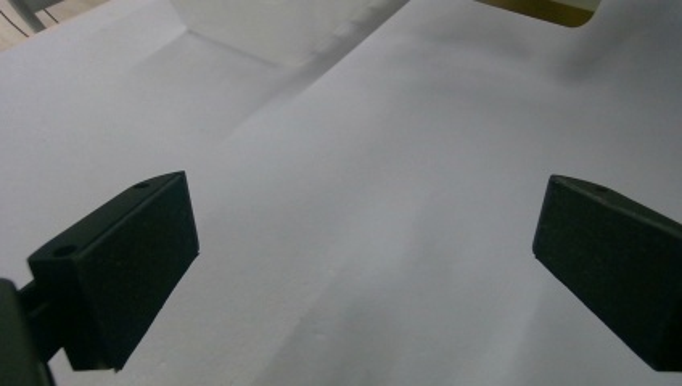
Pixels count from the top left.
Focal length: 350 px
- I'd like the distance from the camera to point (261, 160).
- 20.0 cm
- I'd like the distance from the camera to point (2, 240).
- 18.2 cm
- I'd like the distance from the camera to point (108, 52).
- 28.9 cm
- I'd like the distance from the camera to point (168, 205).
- 8.0 cm
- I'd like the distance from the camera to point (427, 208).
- 17.1 cm
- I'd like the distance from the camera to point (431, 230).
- 16.3 cm
